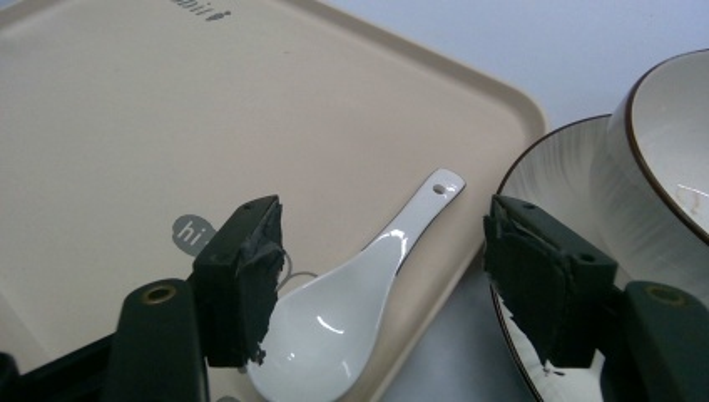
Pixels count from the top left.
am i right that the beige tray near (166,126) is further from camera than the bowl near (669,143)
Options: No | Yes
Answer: Yes
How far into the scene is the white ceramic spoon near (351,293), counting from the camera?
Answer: 6 inches
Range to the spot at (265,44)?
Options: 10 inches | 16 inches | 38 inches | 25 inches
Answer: 10 inches
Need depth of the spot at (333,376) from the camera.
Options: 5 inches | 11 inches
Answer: 5 inches
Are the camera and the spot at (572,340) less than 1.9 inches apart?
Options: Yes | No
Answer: No
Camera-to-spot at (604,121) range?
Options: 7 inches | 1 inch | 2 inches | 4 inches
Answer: 7 inches
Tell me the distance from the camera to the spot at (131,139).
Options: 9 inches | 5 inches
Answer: 9 inches
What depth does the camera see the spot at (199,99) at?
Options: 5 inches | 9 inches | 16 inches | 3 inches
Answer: 9 inches
